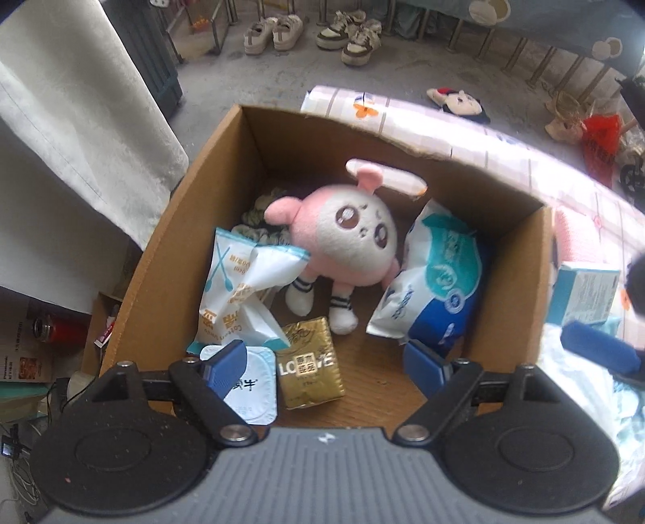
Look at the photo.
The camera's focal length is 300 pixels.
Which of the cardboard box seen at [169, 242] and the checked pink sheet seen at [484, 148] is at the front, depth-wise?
cardboard box
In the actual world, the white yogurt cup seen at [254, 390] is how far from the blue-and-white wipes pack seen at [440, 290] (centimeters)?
17.2
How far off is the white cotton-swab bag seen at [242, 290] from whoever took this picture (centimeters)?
22.8
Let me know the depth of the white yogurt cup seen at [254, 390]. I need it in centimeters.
21.6
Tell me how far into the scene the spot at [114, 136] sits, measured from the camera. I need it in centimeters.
47.4
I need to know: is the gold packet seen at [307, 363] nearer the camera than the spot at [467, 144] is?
Yes.
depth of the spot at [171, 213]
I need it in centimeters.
19.9
